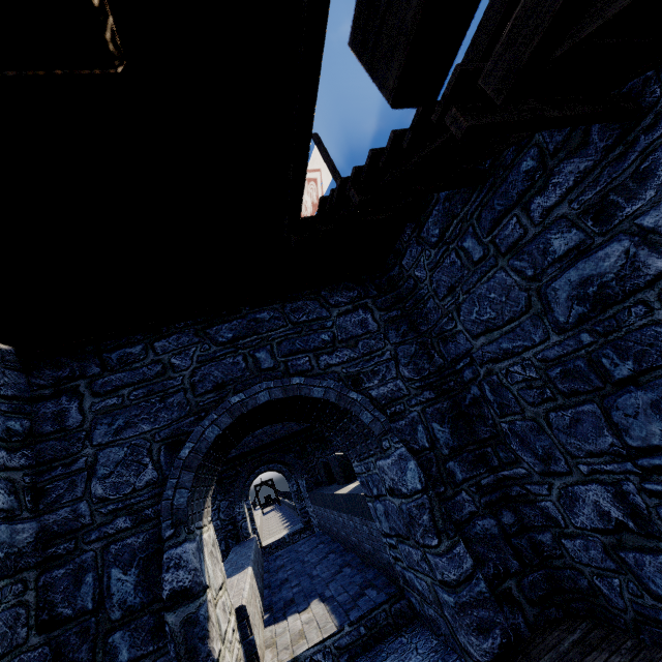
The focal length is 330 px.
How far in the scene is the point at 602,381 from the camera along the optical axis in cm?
336

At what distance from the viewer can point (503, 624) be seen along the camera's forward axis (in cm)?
416

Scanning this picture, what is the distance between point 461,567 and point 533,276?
12.5ft

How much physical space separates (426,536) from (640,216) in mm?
4309

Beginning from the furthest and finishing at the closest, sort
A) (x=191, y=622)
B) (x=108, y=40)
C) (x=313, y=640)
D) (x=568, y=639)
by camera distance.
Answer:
1. (x=313, y=640)
2. (x=568, y=639)
3. (x=191, y=622)
4. (x=108, y=40)

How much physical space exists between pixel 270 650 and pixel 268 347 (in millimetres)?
5574

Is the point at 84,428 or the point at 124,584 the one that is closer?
the point at 124,584

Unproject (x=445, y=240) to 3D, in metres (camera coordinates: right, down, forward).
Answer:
(1.67, -1.32, 4.84)

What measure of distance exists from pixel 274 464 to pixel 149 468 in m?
20.1

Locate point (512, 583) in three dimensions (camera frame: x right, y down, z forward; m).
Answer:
(2.53, 3.52, 4.61)

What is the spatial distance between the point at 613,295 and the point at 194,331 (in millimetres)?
5320

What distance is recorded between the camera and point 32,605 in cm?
347

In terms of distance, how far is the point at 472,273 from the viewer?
4.54 meters

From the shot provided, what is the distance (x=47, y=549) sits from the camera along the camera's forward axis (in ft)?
12.4

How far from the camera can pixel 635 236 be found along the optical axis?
2.78 m

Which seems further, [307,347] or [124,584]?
[307,347]

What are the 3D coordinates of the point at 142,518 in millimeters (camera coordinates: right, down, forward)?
(-2373, 2360, 4160)

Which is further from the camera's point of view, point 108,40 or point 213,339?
point 213,339

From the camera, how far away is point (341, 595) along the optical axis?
23.0 feet

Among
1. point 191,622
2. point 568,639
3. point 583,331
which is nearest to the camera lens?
point 583,331

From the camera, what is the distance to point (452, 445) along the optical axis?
530 centimetres

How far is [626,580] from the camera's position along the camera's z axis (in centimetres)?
373

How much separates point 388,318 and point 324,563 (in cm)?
814
